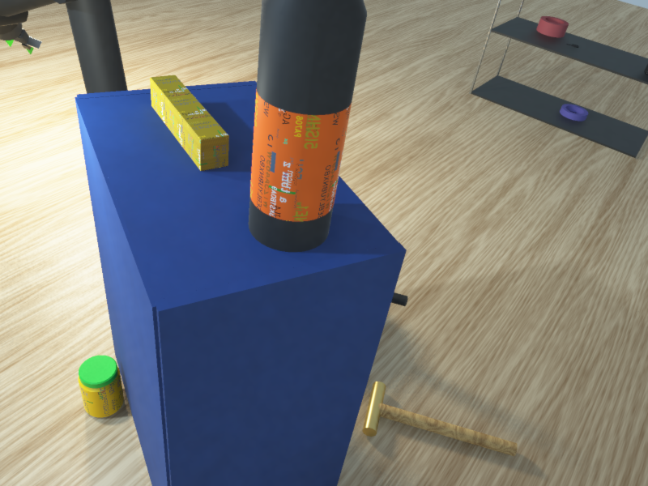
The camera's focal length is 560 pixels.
closer: the jar at pixel (100, 385) or the box at pixel (189, 122): The box
depth reading for the hammer at pixel (428, 424): 105.8cm
farthest of point (66, 49) and point (86, 47): Point (66, 49)
far object point (208, 454) vs point (270, 248): Point (208, 454)
the hammer at pixel (428, 424) to the jar at pixel (100, 385) straight line: 59.6cm
